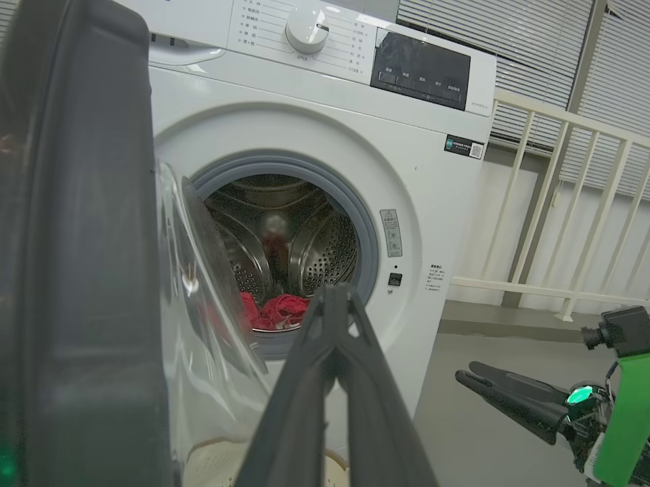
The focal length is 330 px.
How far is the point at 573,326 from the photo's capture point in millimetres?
1393

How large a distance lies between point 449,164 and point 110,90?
17.95 inches

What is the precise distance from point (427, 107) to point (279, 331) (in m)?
0.432

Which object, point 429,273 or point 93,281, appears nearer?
point 93,281

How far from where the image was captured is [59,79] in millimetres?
110

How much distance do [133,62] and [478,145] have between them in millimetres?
482

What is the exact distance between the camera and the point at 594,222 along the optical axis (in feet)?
4.569

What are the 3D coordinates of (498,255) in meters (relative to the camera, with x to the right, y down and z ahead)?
(0.779, 0.056, 1.454)

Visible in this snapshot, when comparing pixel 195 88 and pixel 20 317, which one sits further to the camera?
pixel 195 88

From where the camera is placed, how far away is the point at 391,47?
0.458m

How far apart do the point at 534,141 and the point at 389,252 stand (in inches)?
49.80

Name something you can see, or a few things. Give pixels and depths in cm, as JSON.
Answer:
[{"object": "white railing", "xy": [623, 202], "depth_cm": 144.8}]

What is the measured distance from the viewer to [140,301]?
0.112 m

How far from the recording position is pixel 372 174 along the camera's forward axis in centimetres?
48.0

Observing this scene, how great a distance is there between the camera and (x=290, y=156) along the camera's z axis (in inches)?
17.96

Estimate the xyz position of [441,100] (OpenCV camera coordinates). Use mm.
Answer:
(171, -211, 475)

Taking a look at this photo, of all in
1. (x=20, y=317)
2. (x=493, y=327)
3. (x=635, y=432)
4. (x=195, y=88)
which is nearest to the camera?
(x=20, y=317)

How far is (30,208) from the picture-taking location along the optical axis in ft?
0.330
